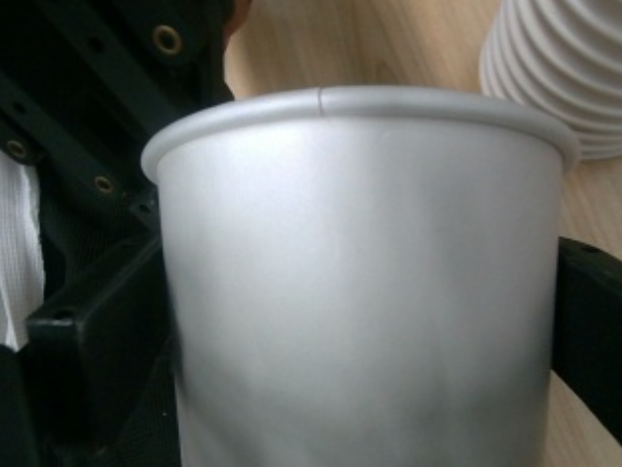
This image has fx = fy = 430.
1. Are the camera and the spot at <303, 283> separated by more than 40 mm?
Yes.
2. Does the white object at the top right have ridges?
Yes, it does.
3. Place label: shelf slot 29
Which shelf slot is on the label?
Slot 29
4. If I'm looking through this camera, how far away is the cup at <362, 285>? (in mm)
61
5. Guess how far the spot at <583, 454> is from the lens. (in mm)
181
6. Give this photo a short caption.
Silver cup between black gripper jaws
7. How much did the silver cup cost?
Can't tell from the photo.
